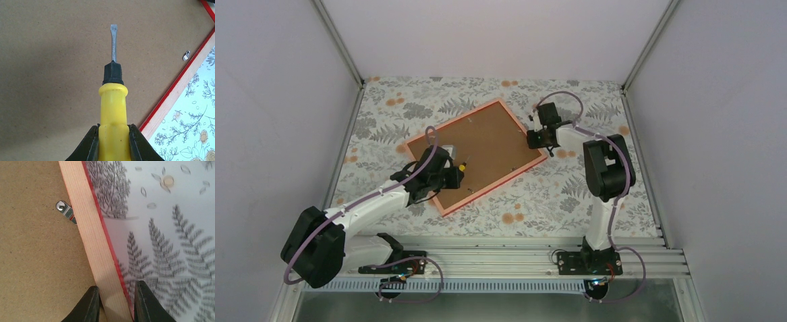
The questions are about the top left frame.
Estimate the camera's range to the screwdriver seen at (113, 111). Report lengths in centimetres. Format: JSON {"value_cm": 8.2}
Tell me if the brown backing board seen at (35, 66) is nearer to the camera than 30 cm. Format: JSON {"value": true}
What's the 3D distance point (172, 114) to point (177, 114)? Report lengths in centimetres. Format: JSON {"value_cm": 1.0}
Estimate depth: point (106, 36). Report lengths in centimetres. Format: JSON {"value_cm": 20.0}
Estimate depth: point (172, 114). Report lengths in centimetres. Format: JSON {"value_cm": 22.3}
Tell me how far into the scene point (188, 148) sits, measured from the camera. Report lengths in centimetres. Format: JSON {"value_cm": 22.3}
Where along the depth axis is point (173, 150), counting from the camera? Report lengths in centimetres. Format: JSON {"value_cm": 21.3}
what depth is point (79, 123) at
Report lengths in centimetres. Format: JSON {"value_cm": 16.9}
